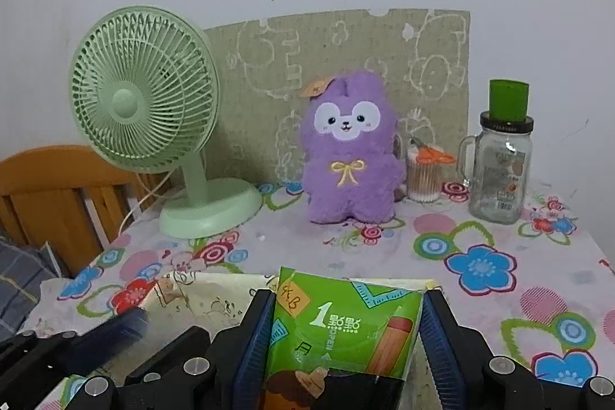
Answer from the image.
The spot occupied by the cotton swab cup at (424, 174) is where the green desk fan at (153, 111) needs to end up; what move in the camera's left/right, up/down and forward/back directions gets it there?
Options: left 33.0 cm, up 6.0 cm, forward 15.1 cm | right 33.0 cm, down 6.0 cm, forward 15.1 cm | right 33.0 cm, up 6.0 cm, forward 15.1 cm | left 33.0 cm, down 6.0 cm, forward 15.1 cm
right 33.0 cm, down 6.0 cm, forward 15.1 cm
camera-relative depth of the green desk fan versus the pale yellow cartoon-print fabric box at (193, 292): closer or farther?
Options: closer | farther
farther
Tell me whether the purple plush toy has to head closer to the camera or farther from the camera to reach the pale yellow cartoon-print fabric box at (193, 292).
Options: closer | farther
closer
